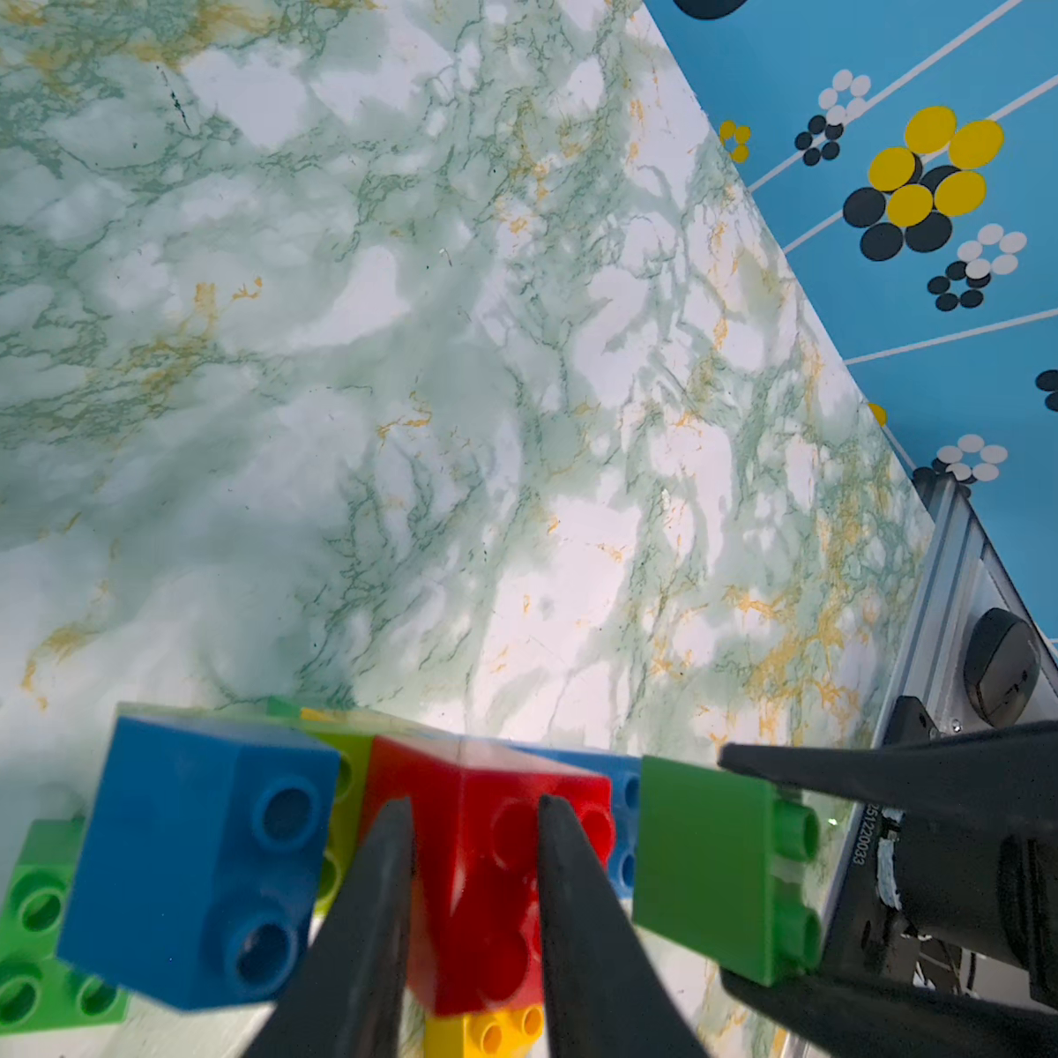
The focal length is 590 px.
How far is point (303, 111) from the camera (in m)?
0.248
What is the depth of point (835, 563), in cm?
39.7
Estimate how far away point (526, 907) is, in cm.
9.5
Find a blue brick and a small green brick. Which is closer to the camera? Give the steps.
Blue brick: at (206, 835), depth ≈ 8.2 cm
Small green brick: at (718, 821), depth ≈ 11.8 cm
Depths: 8.2 < 11.8
Closer to the camera: blue brick
